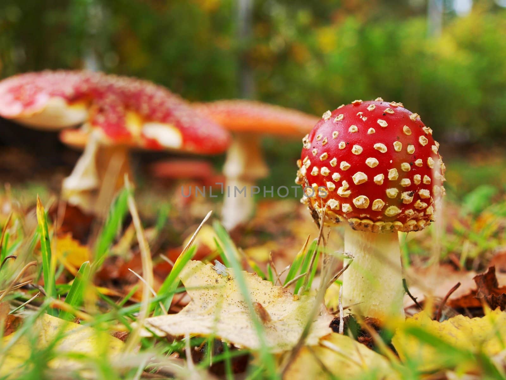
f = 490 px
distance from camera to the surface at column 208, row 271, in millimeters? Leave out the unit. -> 176
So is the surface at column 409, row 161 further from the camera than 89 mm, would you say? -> yes
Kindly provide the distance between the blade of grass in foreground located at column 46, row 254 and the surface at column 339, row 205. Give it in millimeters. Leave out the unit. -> 113
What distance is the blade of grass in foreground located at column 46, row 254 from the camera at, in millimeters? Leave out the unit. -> 183
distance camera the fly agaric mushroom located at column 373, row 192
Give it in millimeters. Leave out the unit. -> 189
